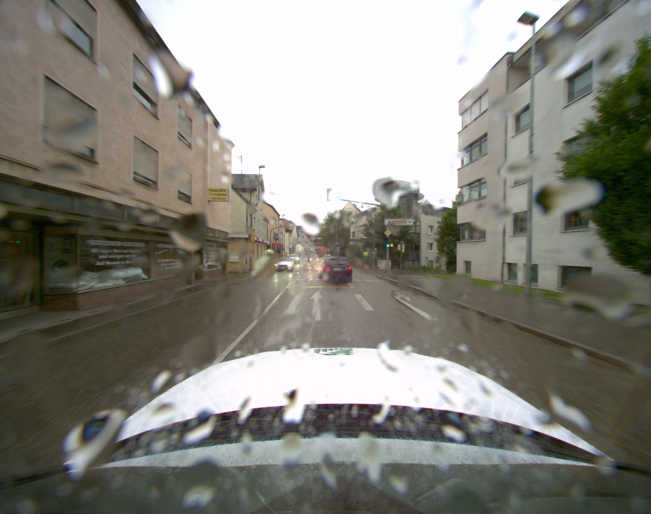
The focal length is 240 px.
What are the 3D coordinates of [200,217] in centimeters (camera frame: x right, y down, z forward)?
(-707, -204, 1330)

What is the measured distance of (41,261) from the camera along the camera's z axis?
622cm

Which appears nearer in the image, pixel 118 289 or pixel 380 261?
pixel 118 289

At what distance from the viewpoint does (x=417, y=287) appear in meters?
11.3

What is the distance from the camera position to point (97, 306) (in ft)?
23.0

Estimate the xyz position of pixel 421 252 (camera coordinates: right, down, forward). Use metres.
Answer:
(16.42, -0.56, 43.85)

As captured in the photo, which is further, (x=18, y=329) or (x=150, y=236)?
(x=150, y=236)

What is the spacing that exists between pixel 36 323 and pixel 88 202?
3093mm

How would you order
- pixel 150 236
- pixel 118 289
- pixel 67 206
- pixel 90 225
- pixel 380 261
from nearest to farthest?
pixel 67 206
pixel 90 225
pixel 118 289
pixel 150 236
pixel 380 261

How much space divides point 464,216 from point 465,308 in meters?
14.1

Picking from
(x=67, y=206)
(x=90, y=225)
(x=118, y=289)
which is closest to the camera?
(x=67, y=206)

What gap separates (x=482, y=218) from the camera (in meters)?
16.9

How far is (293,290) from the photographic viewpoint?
10.9 m

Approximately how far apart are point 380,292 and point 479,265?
36.0 feet

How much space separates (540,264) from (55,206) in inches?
731

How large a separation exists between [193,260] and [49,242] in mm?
6212

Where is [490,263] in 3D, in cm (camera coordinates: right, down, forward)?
(1063, 55, 1612)

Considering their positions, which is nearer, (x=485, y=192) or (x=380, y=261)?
(x=485, y=192)

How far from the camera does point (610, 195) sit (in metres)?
6.69

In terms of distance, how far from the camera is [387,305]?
24.6 ft

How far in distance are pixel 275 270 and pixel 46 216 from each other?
2083cm

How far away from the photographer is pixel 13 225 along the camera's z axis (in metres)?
5.67

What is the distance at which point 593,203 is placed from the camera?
7.19 metres
